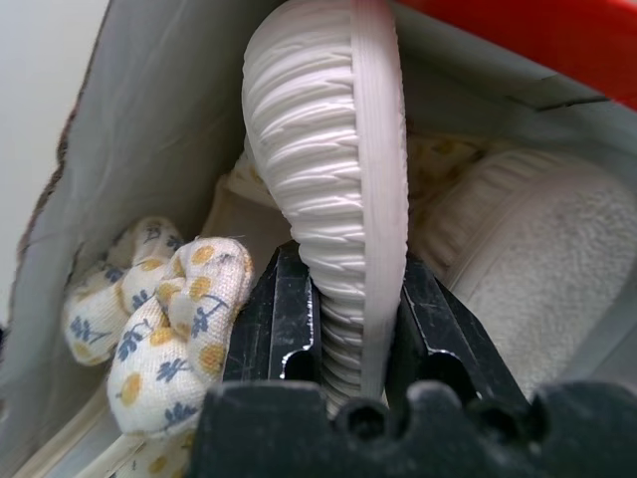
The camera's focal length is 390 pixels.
(1) Checking: how far is the surface at (543,305) from my camera right now? In m, please.
Solution: 0.087 metres
(2) Where along the depth axis is the surface at (274,164), counting from the camera? In m, please.
Solution: 0.069 metres
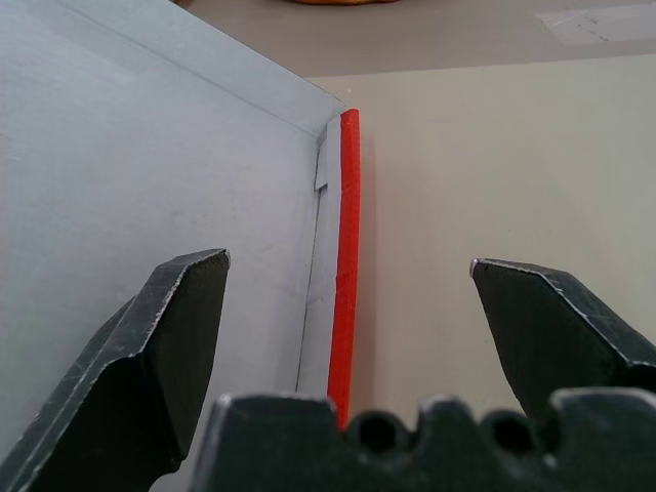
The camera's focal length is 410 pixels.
(3) Checking: how far is the surface at (310,281) from my camera right now? In m, please.
Solution: 0.158 metres
(4) Where along the depth axis is the surface at (186,57), counting from the camera? In m, please.
Solution: 0.193 metres
